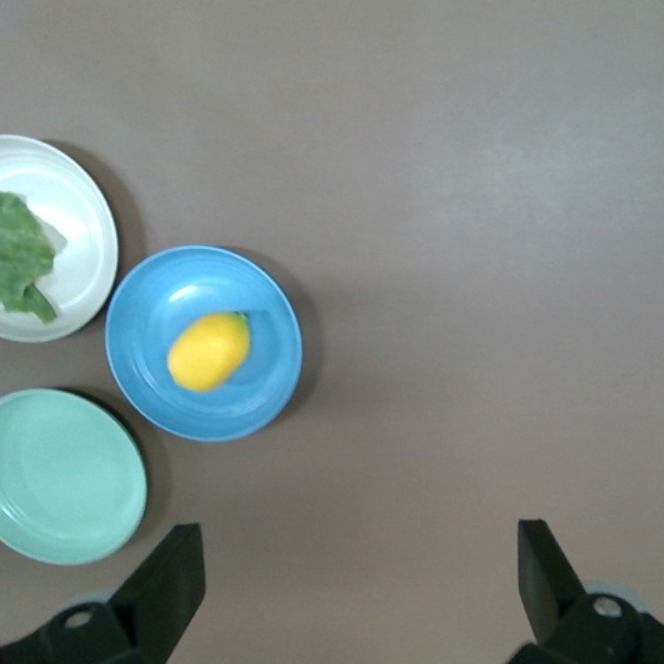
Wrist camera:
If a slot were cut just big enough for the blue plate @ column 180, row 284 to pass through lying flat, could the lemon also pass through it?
yes
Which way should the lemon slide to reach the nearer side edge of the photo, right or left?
left
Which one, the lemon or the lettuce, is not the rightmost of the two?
the lettuce
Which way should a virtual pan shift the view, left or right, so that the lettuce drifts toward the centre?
left
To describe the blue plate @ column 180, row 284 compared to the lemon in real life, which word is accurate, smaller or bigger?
bigger
